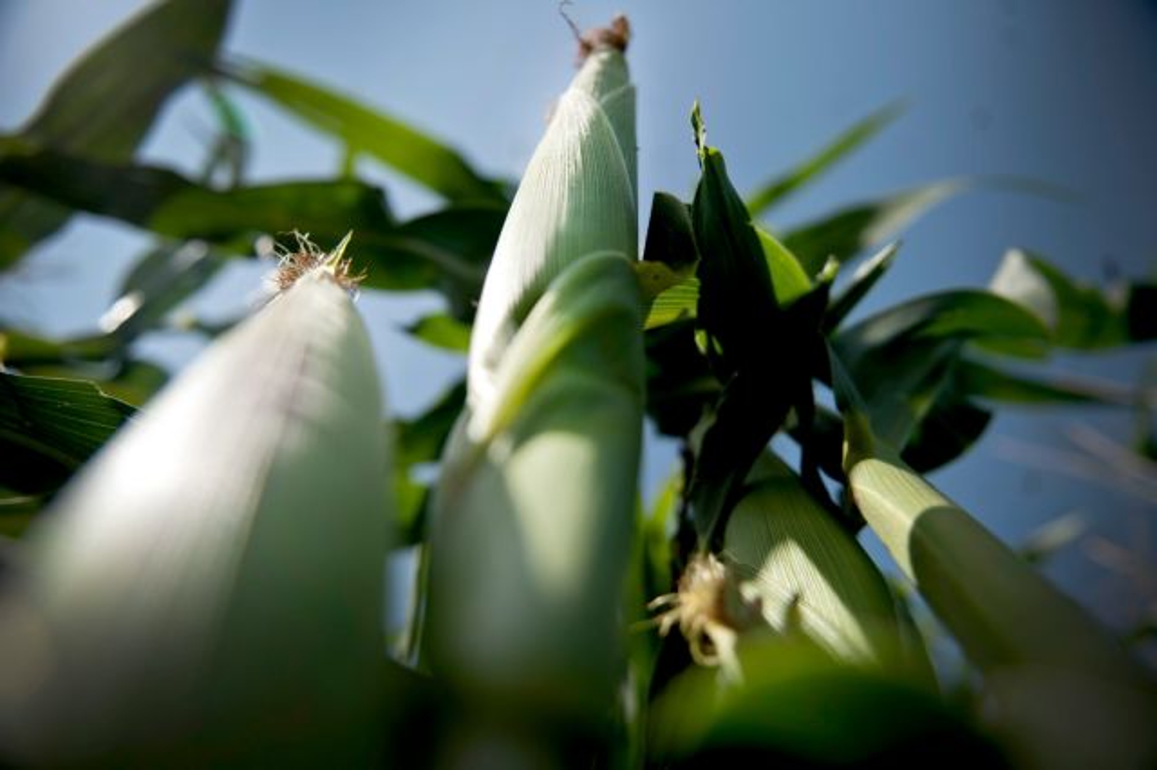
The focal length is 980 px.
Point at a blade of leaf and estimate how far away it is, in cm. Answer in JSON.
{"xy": [369, 132], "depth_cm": 65.5}
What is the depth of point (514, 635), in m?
0.149
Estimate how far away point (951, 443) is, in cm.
44.3
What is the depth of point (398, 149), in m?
0.643
